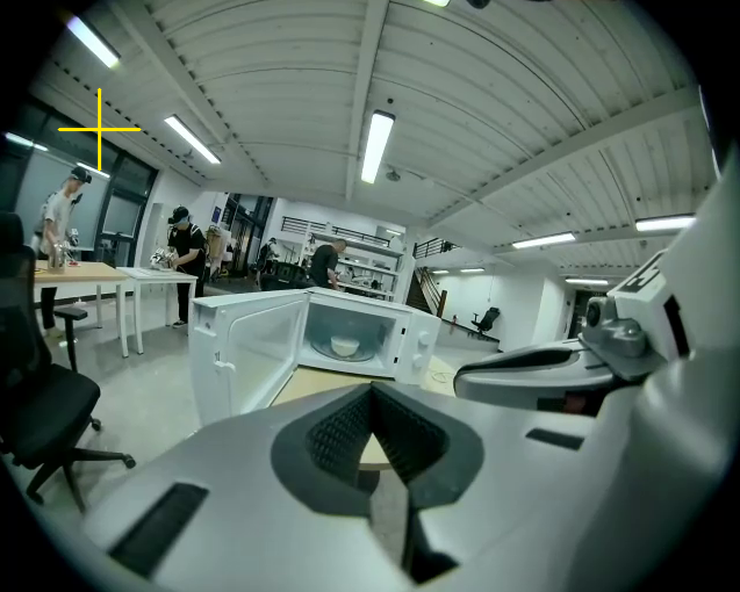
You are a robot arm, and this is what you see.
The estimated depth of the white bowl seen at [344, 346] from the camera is 2 feet.
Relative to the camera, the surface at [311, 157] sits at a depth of 8 feet.
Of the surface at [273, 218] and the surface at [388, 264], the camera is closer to the surface at [388, 264].
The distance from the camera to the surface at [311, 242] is 11 feet.
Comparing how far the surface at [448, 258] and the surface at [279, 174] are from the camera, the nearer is the surface at [279, 174].
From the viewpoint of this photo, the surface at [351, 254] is 13 feet away.
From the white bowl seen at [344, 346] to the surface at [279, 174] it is 13 feet.
